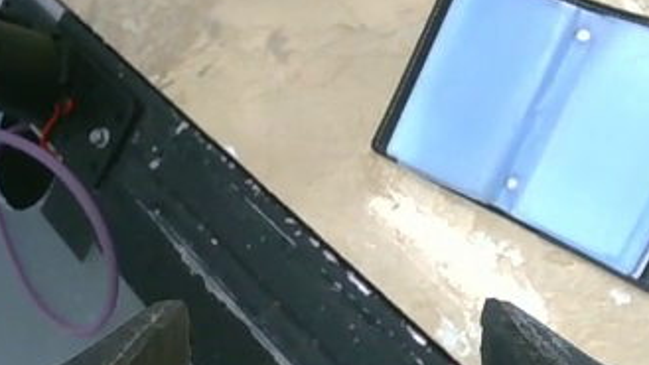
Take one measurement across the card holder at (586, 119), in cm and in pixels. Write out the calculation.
Actual size ≈ 10.1 cm
Opposite edges: (539, 234), (638, 17)
Size in the image = √((638 − 539)² + (234 − 17)²) = 239 px
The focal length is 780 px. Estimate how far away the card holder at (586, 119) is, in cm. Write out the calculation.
Distance = focal length × actual size / size in the image = 780 × 10.1 / 239 = 33.0 cm
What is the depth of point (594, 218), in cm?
32.8
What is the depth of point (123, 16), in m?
0.54
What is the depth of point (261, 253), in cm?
44.3
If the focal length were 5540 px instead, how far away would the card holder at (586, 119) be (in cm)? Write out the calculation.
Distance = focal length × actual size / size in the image = 5540 × 10.1 / 239 = 234.1 cm
